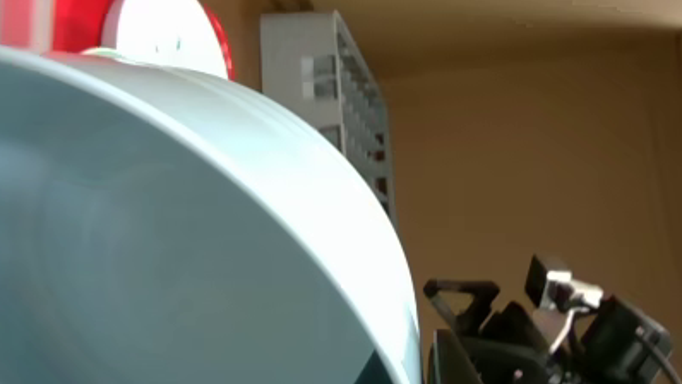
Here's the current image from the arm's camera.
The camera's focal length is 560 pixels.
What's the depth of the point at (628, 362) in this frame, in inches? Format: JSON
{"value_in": 19.2}
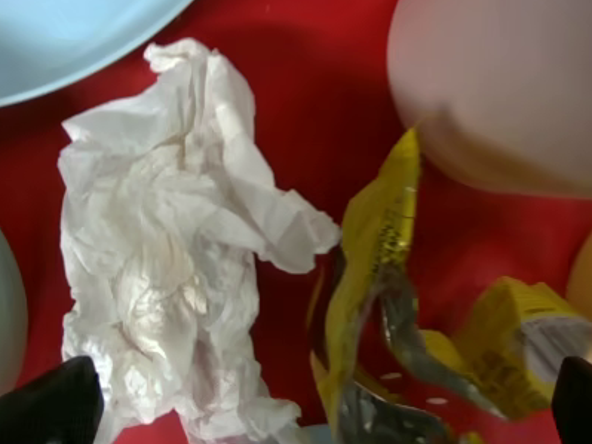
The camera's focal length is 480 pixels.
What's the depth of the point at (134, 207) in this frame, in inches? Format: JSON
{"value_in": 3.8}
